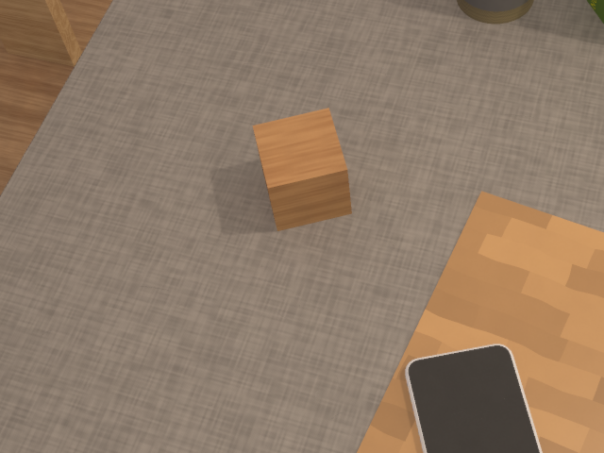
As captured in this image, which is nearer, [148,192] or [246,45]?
[148,192]

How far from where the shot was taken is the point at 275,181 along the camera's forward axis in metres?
0.709

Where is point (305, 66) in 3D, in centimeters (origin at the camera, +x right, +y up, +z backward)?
(0.3, 13.6, -84.1)

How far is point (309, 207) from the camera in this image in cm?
73.8

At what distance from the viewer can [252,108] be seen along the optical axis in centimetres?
82.3

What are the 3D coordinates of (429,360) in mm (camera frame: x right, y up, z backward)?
(88, -92, -677)

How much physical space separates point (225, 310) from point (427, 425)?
0.172 m

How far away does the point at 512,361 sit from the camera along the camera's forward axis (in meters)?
0.670

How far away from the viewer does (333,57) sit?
84.4cm

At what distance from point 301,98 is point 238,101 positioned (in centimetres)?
5.3

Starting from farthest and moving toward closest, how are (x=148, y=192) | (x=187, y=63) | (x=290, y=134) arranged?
(x=187, y=63), (x=148, y=192), (x=290, y=134)

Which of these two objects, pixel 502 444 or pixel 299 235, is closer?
pixel 502 444

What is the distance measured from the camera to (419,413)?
65.7cm

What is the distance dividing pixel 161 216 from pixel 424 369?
24.2 cm

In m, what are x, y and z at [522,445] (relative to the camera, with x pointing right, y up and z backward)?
(0.143, -0.142, -0.639)

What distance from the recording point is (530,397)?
664 mm

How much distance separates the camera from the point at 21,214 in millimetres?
788

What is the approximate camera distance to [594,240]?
723 millimetres

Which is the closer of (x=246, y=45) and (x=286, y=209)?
(x=286, y=209)

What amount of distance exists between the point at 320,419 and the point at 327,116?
0.731ft

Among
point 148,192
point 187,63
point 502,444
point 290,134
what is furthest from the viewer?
point 187,63

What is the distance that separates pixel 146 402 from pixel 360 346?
0.510ft

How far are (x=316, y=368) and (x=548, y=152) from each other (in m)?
0.253
